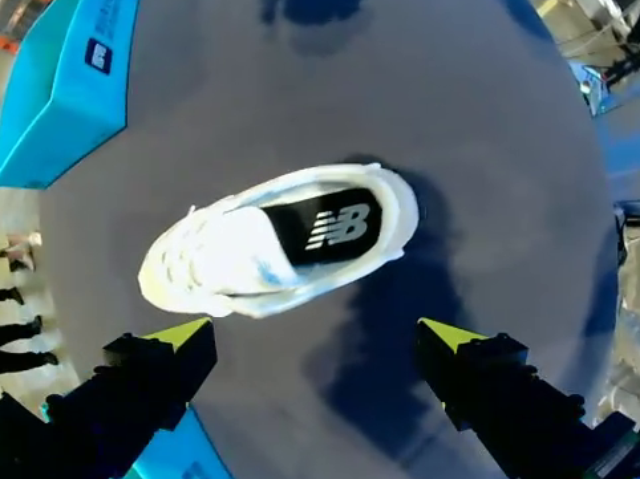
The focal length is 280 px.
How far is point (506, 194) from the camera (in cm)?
25.0
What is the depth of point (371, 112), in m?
0.275
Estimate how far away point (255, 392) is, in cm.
29.0
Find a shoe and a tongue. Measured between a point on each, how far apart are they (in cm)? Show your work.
Shoe: at (299, 236), depth ≈ 24.3 cm
Tongue: at (237, 258), depth ≈ 18.8 cm
Offset in the image plane ≈ 4.2 cm
Depth offset = 24.3 - 18.8 = 5.5 cm
Straight-line distance = √(offset in the image plane² + depth offset²) = √(4.2² + 5.5²) = 6.9 cm
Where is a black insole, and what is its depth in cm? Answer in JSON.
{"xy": [332, 227], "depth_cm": 23.8}
